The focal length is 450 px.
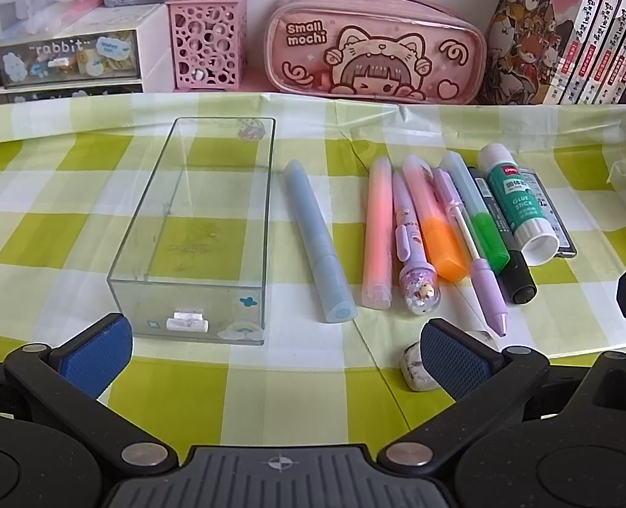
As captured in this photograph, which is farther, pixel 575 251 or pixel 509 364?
pixel 575 251

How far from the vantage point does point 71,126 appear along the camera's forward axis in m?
0.334

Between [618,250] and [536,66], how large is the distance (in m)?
0.187

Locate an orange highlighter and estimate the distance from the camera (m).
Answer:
[436,227], 0.275 m

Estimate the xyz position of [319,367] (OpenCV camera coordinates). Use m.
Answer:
(0.004, 0.056, 0.217)

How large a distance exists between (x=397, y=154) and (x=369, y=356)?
0.205m

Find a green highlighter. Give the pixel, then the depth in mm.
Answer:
[475, 209], 285 mm

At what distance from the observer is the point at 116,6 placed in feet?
1.222

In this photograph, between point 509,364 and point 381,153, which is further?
point 381,153

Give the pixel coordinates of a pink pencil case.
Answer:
[376,48]

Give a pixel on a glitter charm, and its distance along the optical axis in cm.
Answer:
[412,251], 25.9 cm

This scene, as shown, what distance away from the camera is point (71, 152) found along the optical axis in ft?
1.132

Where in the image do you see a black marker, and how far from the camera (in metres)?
(517, 261), 0.257 metres

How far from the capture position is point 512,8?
402mm

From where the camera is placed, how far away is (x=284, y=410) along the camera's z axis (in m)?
0.199

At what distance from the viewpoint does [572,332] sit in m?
0.238

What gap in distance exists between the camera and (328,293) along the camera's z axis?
0.239 meters

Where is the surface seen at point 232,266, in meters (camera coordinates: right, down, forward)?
(-0.047, 0.008, 0.263)

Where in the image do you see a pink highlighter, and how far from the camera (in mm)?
[376, 227], 278 mm

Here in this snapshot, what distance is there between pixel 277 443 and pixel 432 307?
4.45 inches

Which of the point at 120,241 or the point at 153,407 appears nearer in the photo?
the point at 153,407

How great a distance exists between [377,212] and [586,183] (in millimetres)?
227

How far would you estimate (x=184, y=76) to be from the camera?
0.433 meters
